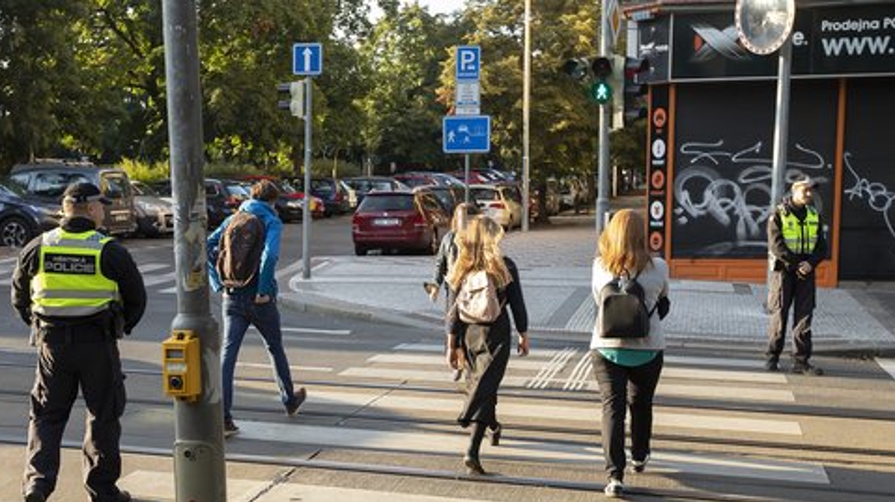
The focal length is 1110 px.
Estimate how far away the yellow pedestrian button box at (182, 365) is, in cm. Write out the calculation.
Edges: (181, 330), (182, 400)
Actual span ≈ 25.0 cm
Apparent span = √((182 − 181)² + (400 − 330)²) = 70 px
Depth = focal length × actual span / apparent span = 1110 × 25.0 / 70 = 396.4 cm
